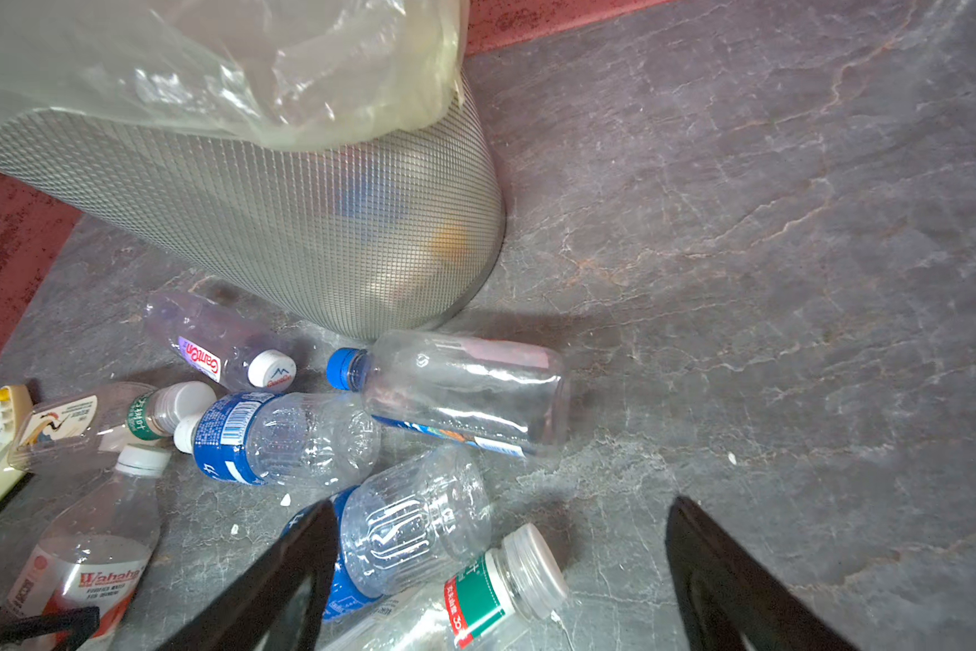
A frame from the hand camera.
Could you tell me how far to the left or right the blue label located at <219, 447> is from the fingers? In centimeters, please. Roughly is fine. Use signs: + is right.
-19
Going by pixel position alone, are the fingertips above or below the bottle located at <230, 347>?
below
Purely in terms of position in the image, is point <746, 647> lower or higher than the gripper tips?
lower
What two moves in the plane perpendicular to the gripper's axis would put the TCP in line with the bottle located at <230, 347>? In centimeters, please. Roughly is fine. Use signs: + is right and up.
-22, -8
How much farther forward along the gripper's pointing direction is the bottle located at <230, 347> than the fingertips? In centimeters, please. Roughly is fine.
21
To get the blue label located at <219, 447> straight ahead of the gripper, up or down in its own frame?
down
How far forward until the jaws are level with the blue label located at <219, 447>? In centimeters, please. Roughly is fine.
13
